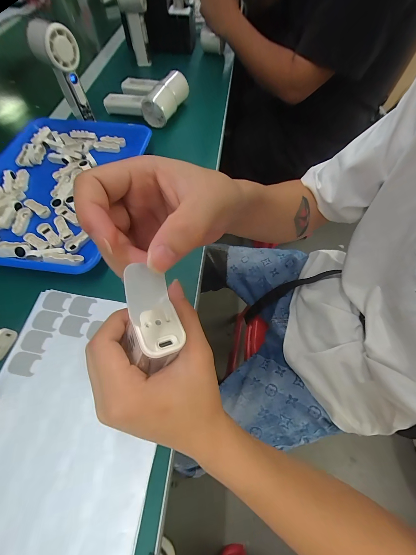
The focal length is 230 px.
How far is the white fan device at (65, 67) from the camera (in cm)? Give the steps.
Opposite edges: (30, 20), (94, 119)
Actual span ≈ 22.6 cm
Apparent span = √((94 − 30)² + (119 − 20)²) = 118 px
Distance from the camera = focal length × actual span / apparent span = 230 × 22.6 / 118 = 44.1 cm
